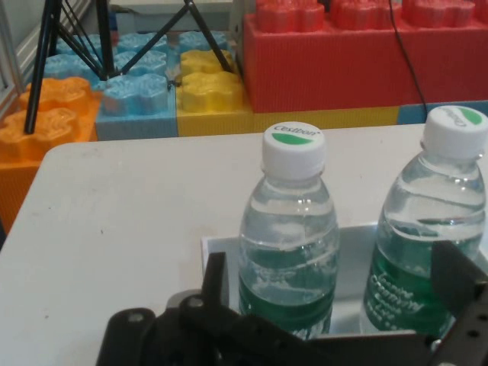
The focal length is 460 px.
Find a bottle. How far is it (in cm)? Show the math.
Location: (288, 228)
Endpoints: (241, 228), (338, 231)
Span in the image = √((338 - 241)² + (231 - 228)²) = 97 px
Real span ≈ 5.4 cm
Distance = focal length · real span / span in the image = 460 · 5.4 / 97 = 25.6 cm
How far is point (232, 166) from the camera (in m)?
0.559
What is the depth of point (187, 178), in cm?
53.6
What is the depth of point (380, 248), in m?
0.298
